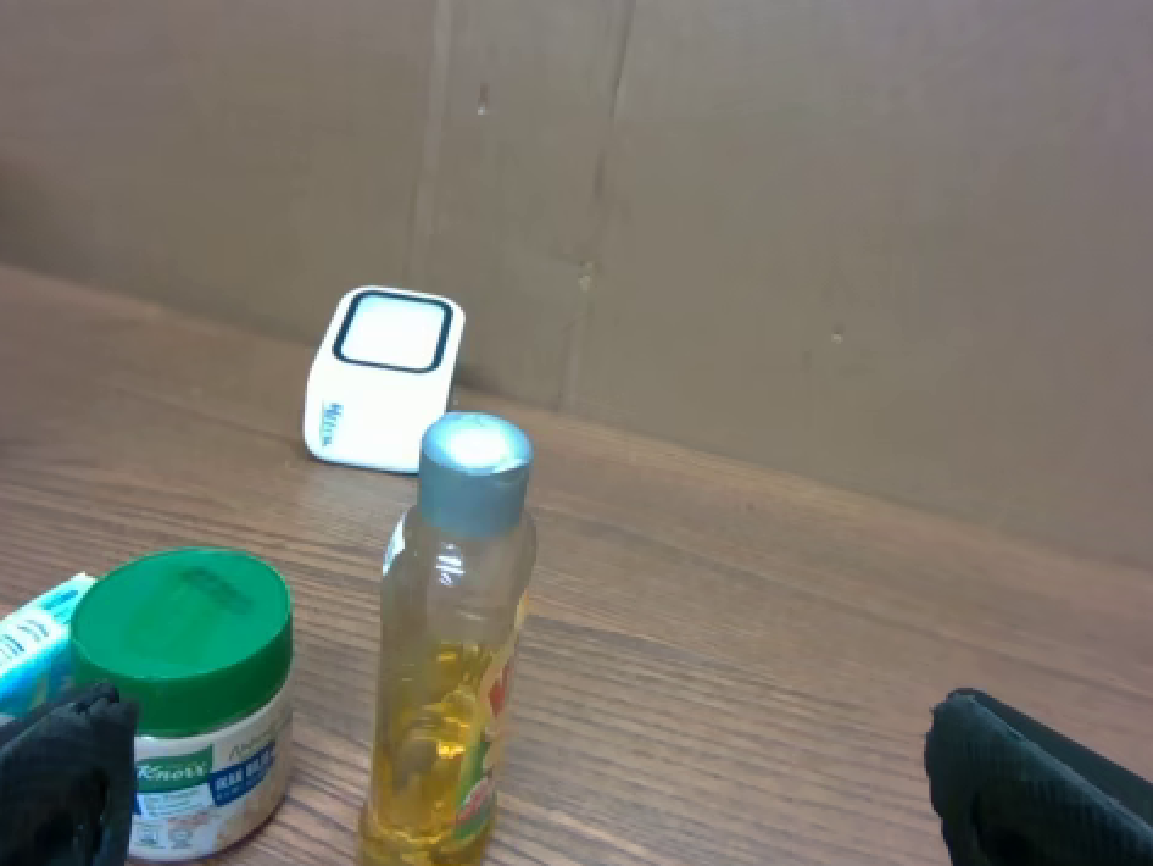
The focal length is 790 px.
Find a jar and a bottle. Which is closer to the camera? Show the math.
Jar: at (181, 625), depth ≈ 24.6 cm
Bottle: at (464, 545), depth ≈ 21.7 cm
Compare the depths: 21.7 < 24.6
Closer to the camera: bottle
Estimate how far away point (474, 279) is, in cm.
64.6
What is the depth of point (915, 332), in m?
0.560
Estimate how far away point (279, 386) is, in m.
0.617
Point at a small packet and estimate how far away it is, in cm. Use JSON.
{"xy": [3, 672], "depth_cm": 25.9}
